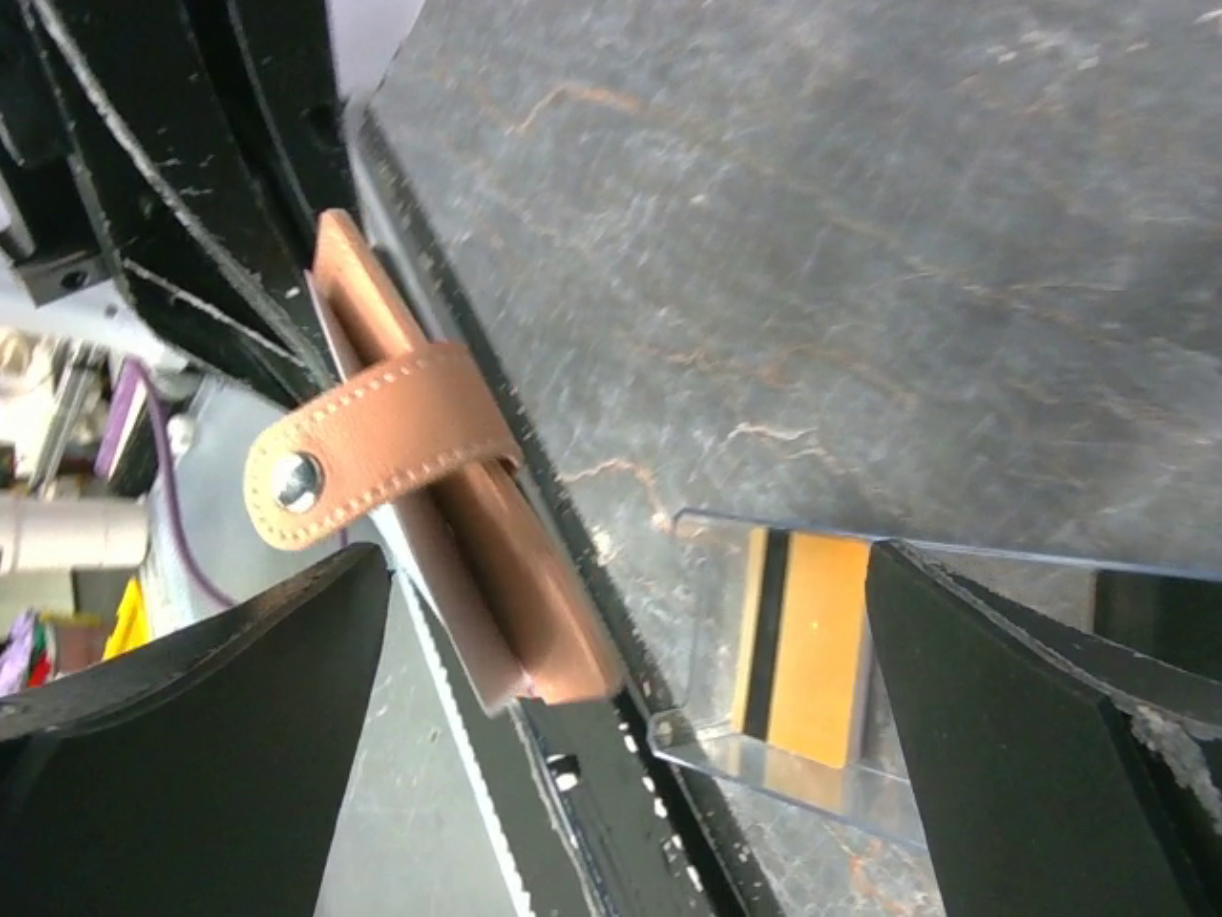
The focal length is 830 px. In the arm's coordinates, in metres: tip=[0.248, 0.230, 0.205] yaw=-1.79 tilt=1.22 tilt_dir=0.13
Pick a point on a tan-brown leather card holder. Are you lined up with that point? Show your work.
Tan-brown leather card holder: pixel (403, 438)
Where the gripper would land, going straight down: (1007, 588)
Error right in the image ≈ -0.010 m
Error up in the image ≈ 0.016 m
Image right, in the arm's axes = (cos(yaw), sin(yaw)) = (cos(-1.79), sin(-1.79)) = (-0.217, -0.976)
Image up, in the arm's axes = (-sin(yaw), cos(yaw)) = (0.976, -0.217)
Move = error right × image right + error up × image up = -0.010 × (-0.217, -0.976) + 0.016 × (0.976, -0.217) = (0.018, 0.006) m
Target = tip + move = (0.248, 0.230) + (0.018, 0.006) = (0.266, 0.236) m
Length of the move = √(0.018² + 0.006²) = 0.019 m
Lined up (within 0.02 m)? 0.019 < 0.02, so yes
